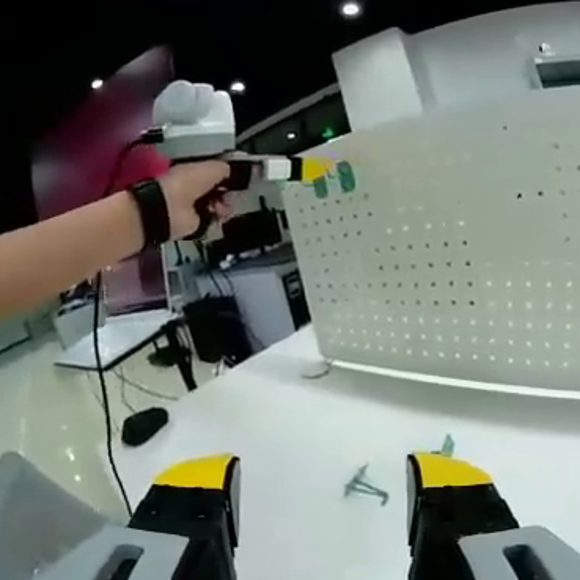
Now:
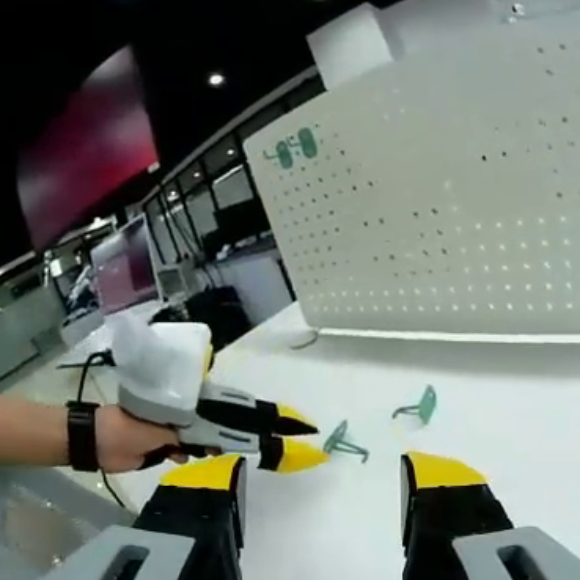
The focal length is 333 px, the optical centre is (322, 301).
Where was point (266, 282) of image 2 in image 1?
[268, 298]
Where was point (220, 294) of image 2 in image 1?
[219, 303]
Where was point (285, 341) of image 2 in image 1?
[297, 369]
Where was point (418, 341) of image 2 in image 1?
[433, 385]
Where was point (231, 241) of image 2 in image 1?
[236, 251]
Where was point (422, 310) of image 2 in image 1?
[440, 355]
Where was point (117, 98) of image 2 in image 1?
[143, 94]
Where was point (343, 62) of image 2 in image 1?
[366, 85]
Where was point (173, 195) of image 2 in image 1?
hidden
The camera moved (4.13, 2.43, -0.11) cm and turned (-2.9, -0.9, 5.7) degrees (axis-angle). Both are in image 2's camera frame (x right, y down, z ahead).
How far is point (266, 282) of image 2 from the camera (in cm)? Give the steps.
Same point in image 1: (268, 298)
Lens distortion: small
With the camera's turn undone = (268, 298) rotated by (2.9, 0.9, -5.7) degrees = (272, 286)
Parallax in x = 272 - 266 = 6 px, too small to triangulate
Depth by eye ~ 251.2 cm
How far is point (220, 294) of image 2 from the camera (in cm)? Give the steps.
Same point in image 1: (219, 303)
Lens distortion: small
With the camera's turn undone = (219, 303) rotated by (2.9, 0.9, -5.7) degrees = (225, 296)
Parallax in x = 225 - 220 = 5 px, too small to triangulate
Depth by eye ~ 265.9 cm
